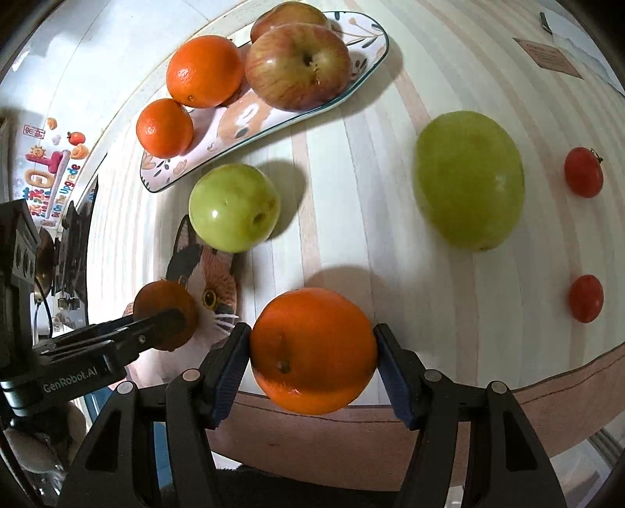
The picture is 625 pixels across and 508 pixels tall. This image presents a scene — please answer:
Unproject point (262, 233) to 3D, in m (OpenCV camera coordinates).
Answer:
(-0.027, -0.018, 0.132)

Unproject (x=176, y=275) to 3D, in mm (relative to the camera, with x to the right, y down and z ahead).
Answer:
(-126, 9, 202)

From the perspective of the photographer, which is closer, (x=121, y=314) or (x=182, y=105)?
(x=182, y=105)

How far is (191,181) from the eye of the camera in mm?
206

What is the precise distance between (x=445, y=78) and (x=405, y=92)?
0.124 feet

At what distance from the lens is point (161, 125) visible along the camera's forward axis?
6.11 inches

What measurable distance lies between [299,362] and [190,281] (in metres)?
0.148

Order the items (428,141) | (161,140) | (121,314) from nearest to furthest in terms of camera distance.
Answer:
1. (428,141)
2. (161,140)
3. (121,314)

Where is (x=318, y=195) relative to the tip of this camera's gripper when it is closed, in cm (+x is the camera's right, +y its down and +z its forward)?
(0.4, -8.1, 2.0)

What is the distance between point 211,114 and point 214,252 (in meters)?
0.148

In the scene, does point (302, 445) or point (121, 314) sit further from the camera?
point (121, 314)

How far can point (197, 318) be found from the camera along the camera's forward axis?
18.1cm

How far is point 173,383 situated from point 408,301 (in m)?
0.116

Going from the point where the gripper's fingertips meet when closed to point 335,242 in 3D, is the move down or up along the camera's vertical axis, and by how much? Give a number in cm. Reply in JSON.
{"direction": "up", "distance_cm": 5.0}

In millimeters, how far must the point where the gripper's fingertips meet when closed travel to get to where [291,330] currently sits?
40

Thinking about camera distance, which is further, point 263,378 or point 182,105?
point 182,105

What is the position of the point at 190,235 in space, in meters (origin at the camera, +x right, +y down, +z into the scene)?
(-0.109, -0.027, 0.198)

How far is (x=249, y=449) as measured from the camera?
0.155 metres

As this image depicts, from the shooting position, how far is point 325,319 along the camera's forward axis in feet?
0.307

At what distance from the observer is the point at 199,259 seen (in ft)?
0.621

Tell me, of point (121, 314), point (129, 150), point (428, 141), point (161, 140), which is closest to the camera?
point (428, 141)

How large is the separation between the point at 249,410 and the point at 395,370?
0.434ft

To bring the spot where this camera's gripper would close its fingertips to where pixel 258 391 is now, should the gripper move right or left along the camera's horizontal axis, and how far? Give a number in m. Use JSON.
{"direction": "left", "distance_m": 0.039}

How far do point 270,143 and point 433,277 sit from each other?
149 mm

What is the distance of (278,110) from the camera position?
0.159m

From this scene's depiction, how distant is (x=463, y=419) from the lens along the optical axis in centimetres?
5.7

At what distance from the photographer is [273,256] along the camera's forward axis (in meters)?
0.159
